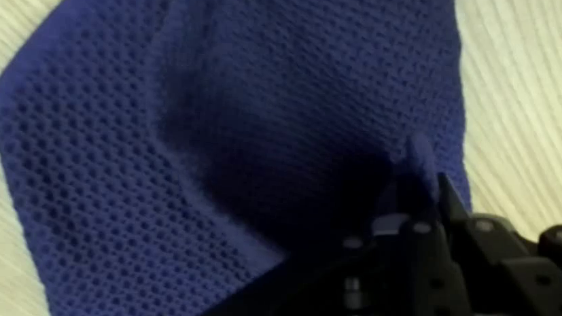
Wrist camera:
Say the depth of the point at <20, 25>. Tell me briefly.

0.185 m or so.

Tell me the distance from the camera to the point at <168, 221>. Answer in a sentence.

It's 0.204 m away.

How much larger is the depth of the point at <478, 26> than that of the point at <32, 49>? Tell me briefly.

By about 0.027 m.

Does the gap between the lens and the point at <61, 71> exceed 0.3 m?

nope

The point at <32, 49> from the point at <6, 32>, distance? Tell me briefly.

Roughly 0.016 m in a straight line.

